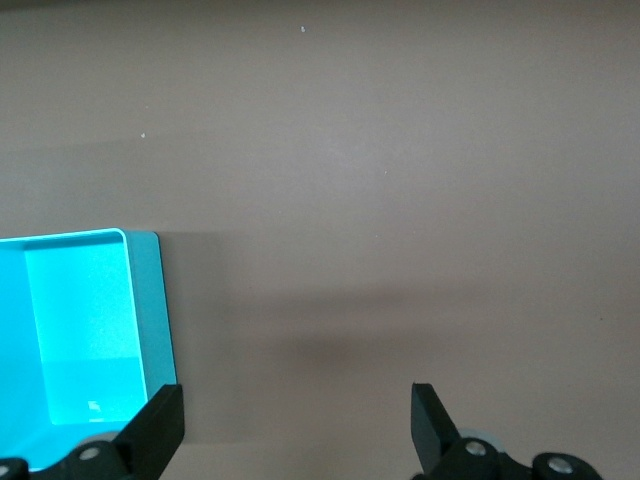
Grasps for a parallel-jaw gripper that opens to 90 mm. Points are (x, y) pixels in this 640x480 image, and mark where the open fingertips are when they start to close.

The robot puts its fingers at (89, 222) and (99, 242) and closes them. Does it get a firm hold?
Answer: Yes

